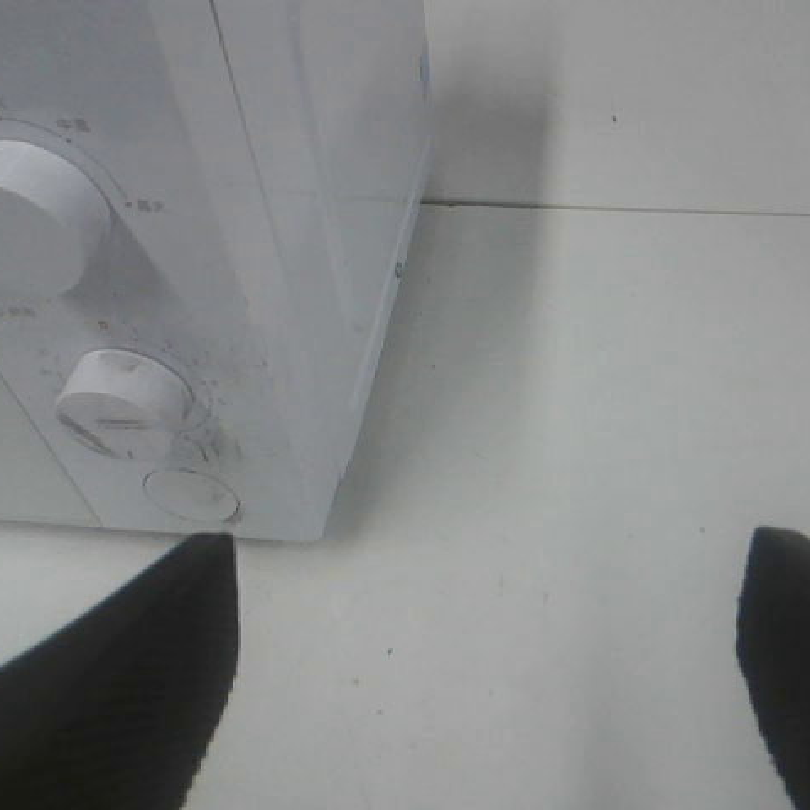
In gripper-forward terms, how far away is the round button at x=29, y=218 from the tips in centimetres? The round button at x=29, y=218 is 10.7 cm ahead.
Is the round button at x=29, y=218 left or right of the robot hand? The round button at x=29, y=218? left.
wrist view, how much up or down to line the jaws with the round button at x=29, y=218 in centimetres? It's 3.3 cm up.
